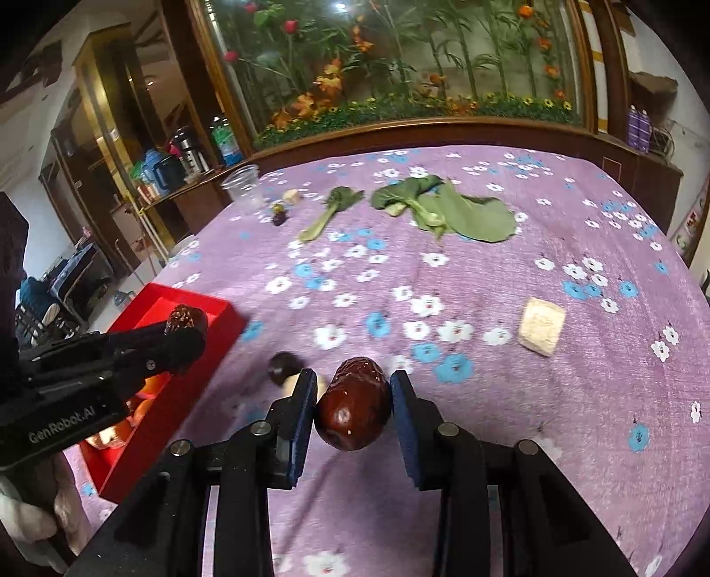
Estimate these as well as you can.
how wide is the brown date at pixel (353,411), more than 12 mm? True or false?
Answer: True
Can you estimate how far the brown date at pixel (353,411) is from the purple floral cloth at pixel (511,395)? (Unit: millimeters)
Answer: 118 mm
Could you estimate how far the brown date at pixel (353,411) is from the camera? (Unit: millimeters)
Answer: 98 mm
